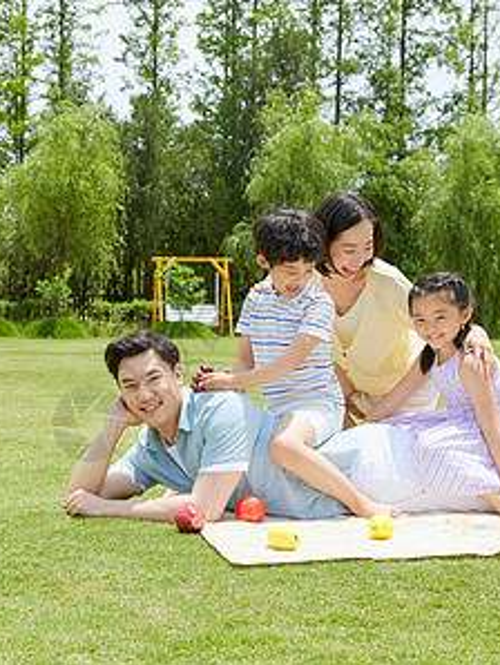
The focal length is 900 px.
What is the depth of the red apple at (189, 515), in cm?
365.4
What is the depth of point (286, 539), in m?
3.361
